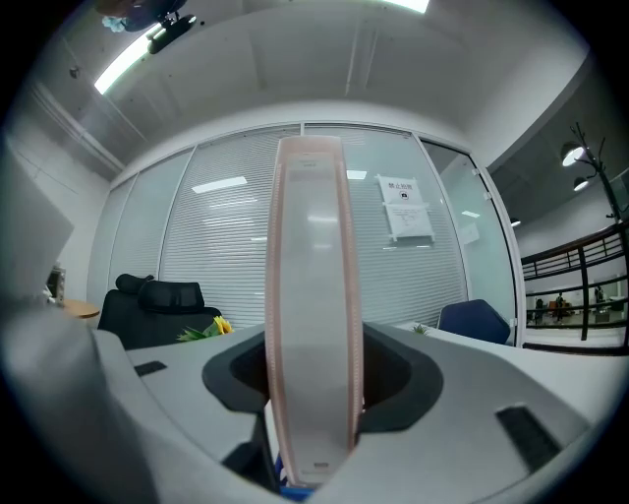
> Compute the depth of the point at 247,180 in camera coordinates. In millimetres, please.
Approx. 926 mm.
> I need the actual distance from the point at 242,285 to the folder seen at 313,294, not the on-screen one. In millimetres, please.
Approx. 811 mm.
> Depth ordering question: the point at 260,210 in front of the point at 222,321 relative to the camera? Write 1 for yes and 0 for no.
0
